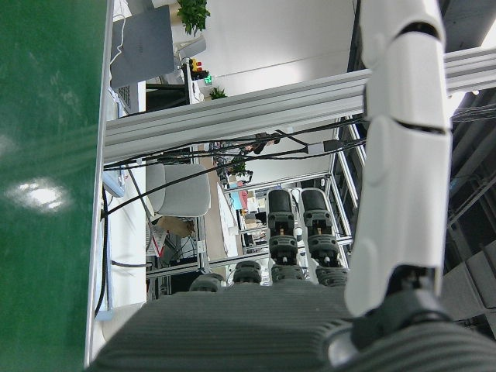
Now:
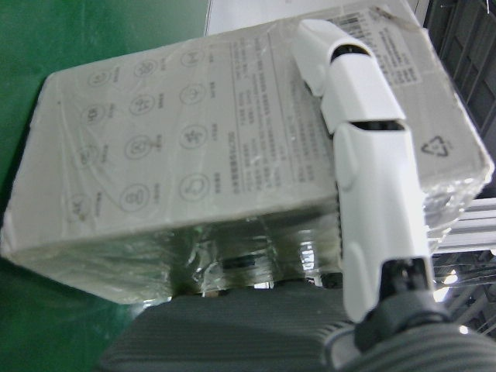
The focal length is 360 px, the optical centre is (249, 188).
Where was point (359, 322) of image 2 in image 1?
on the gripper
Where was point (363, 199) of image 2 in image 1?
moved
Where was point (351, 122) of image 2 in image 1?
moved
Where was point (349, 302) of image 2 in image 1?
on the gripper
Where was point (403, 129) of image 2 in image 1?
on the gripper
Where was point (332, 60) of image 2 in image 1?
moved
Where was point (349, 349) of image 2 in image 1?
on the gripper
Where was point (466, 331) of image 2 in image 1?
on the gripper
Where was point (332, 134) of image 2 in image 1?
on the gripper
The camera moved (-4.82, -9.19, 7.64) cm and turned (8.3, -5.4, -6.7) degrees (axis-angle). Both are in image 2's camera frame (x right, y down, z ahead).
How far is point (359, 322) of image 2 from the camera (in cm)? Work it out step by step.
Same point in image 1: it moves with the camera, so can't triangulate
Depth by eye: about 7.5 cm
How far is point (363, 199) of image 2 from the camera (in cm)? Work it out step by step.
Same point in image 1: it moved, so can't triangulate
Depth by eye: about 7.9 cm
